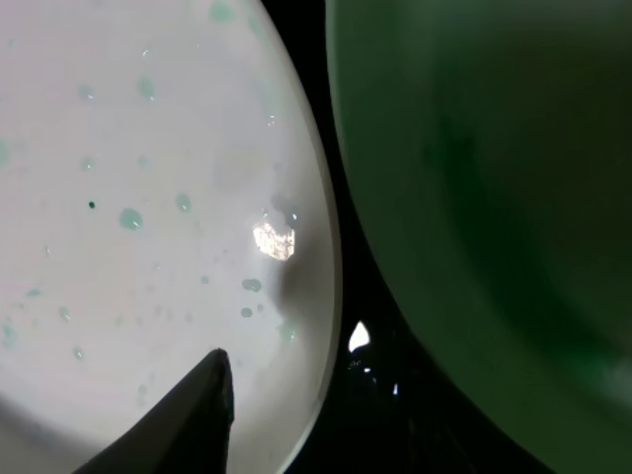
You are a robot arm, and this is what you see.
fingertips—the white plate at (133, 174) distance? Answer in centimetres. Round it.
6 centimetres
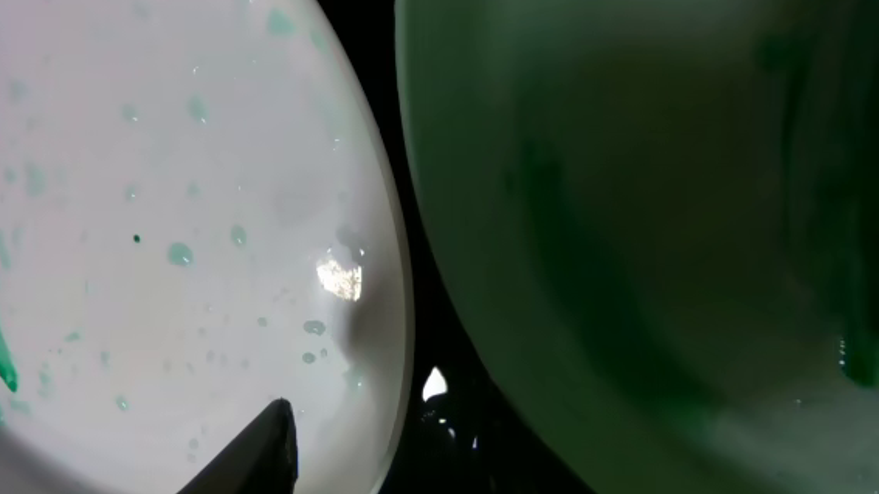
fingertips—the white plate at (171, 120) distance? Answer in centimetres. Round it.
7 centimetres
